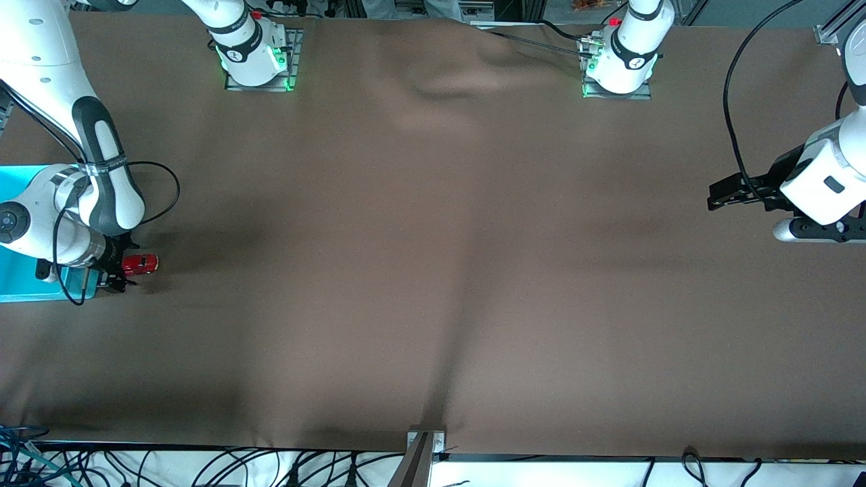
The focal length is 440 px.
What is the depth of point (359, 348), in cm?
102.3
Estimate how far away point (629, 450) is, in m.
0.95
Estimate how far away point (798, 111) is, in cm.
123.1
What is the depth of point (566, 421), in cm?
97.5
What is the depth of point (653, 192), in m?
1.15
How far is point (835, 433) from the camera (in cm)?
97.4
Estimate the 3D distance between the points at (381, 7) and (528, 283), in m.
1.29
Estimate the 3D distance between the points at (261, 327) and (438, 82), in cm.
80.0
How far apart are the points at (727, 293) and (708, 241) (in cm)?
13.4
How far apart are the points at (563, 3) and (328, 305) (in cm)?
197.0
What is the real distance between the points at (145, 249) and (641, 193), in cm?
127.1
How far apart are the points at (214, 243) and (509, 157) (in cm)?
79.1
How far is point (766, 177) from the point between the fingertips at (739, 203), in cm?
11.4
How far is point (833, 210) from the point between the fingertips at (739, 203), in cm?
21.4
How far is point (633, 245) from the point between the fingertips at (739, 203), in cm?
41.7
